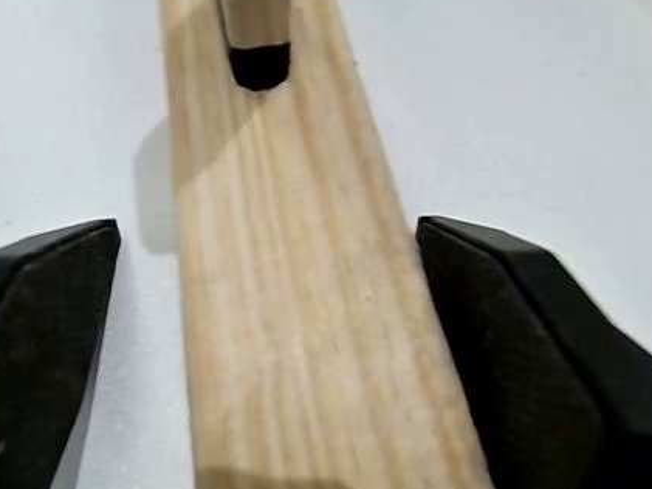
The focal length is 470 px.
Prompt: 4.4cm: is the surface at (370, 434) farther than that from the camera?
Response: yes

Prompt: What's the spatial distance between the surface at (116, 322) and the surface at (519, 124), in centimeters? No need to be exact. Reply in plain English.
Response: The distance separating the surface at (116, 322) and the surface at (519, 124) is roughly 11cm.

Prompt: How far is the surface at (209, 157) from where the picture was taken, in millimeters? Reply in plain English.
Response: In camera coordinates, the surface at (209, 157) has a depth of 80mm.

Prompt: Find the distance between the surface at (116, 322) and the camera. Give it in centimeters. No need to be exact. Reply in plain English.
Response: Along the camera's viewing axis, the surface at (116, 322) is 9cm out.

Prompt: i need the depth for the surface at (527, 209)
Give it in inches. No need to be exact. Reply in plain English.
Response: The camera is separated from the surface at (527, 209) by 4in.

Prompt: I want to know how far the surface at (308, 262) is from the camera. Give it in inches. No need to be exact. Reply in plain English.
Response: The depth of the surface at (308, 262) is 3in.

